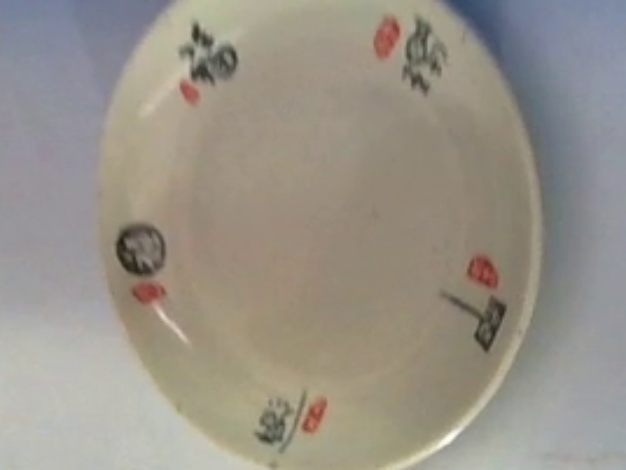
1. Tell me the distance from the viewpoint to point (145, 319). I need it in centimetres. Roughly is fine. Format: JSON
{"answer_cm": 30}
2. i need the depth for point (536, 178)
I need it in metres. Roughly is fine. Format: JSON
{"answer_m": 0.22}
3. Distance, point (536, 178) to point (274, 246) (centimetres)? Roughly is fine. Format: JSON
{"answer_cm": 9}
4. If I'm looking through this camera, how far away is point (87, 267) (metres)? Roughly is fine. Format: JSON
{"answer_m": 0.33}
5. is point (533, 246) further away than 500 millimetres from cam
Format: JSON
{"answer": false}
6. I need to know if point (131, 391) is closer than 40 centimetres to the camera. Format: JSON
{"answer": true}
